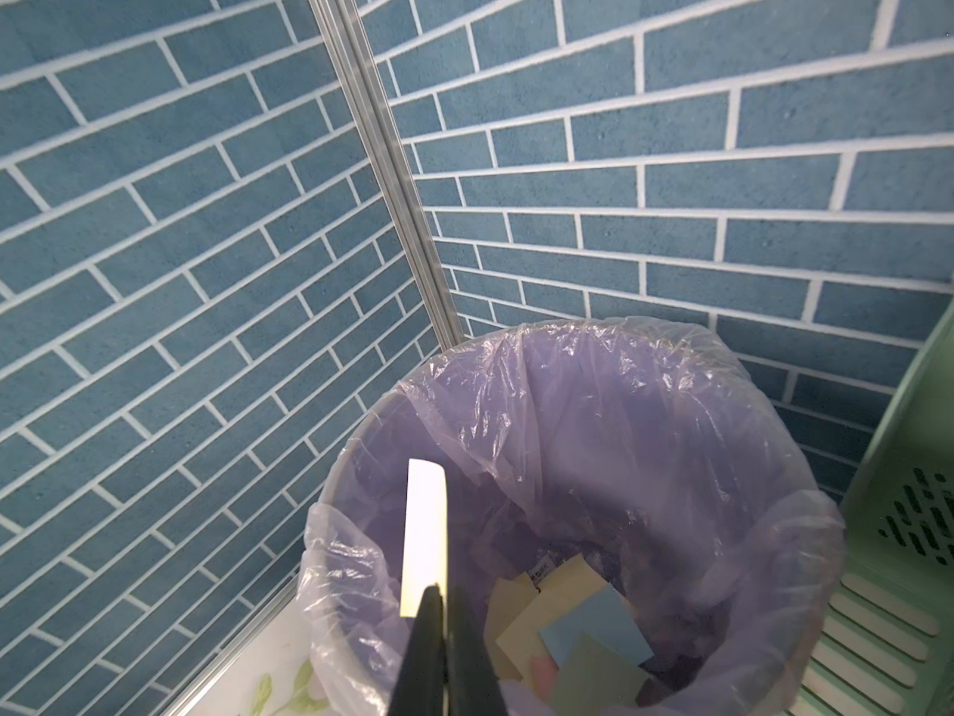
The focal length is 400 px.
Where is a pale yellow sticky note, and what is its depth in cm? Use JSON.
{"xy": [573, 583], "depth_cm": 36.7}
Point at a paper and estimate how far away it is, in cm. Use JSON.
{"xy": [601, 617], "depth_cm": 32.2}
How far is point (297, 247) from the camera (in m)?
0.49
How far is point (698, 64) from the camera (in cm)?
26.7
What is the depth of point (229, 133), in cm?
41.1
